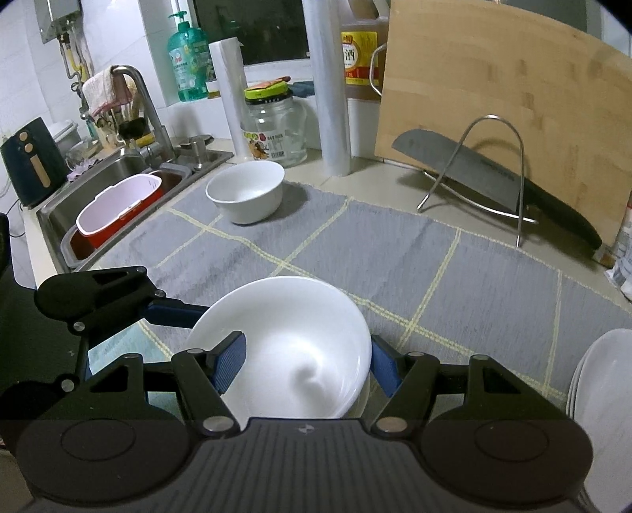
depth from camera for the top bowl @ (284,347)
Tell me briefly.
About 7.0 inches.
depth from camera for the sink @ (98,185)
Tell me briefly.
About 31.8 inches.
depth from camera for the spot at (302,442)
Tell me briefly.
About 2.0 inches.
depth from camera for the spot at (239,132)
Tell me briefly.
About 20.2 inches.
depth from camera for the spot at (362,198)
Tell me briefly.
About 15.7 inches.
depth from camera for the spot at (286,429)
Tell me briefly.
About 2.1 inches.
